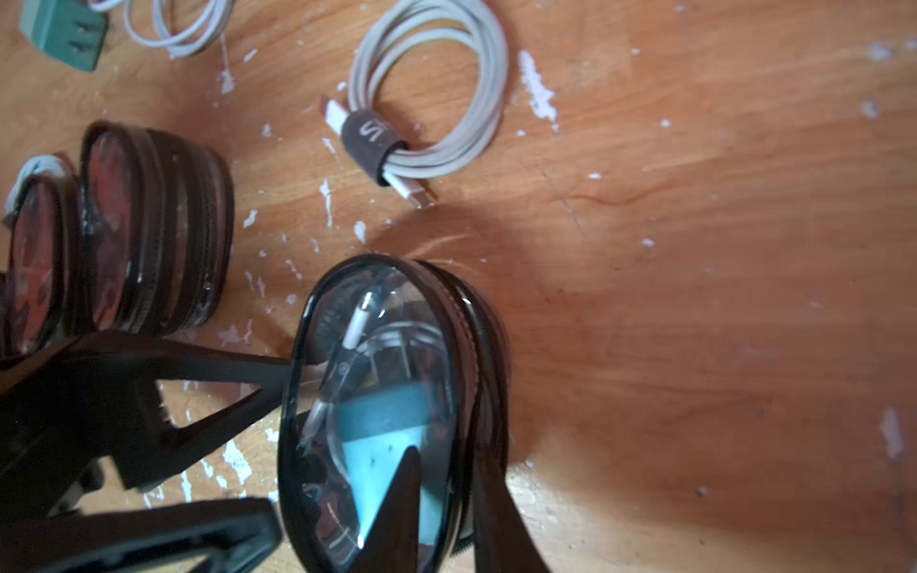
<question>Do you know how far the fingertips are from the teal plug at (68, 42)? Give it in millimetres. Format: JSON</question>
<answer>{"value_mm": 355}</answer>
